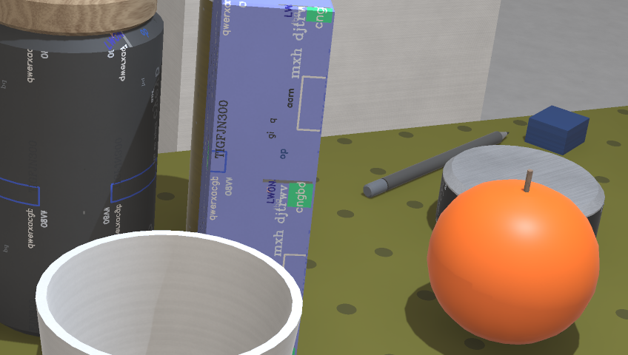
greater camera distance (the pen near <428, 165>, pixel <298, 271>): the pen near <428, 165>
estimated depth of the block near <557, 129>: 74.6 centimetres
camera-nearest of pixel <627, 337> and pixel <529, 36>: pixel <627, 337>
